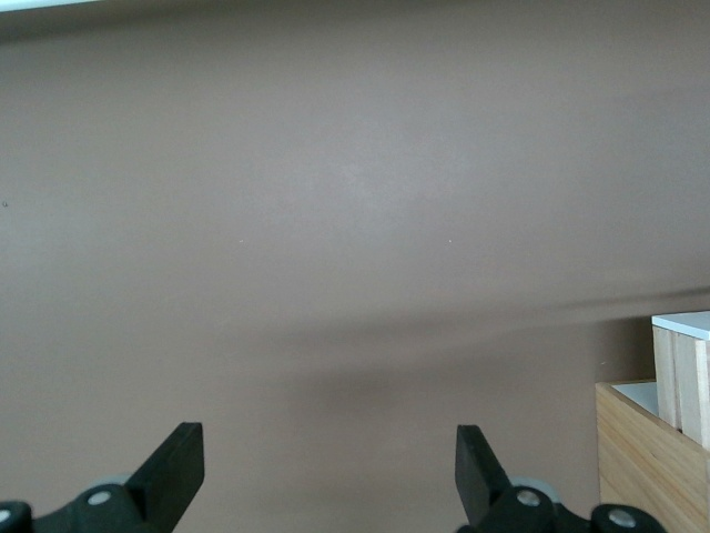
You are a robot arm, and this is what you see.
**Question:** Measure the straight-line distance from the point at [336, 349] to the point at [408, 399]. Report lengths in mm.
**Answer:** Approximately 119mm.

**Question:** How far off is the point at [637, 382] from whoever took this picture? Report lengths in mm.
**Answer:** Approximately 561mm.

**Question:** Range to the point at [408, 399]? Report lengths in mm.
**Answer:** Approximately 583mm.

**Question:** Report the point-to-point distance between the point at [39, 292] and the point at [132, 191]. Report lengths in mm.
**Answer:** Approximately 201mm.

**Question:** Could you estimate how far the point at [193, 481] is from the camera? Report lengths in mm.
**Answer:** Approximately 144mm.

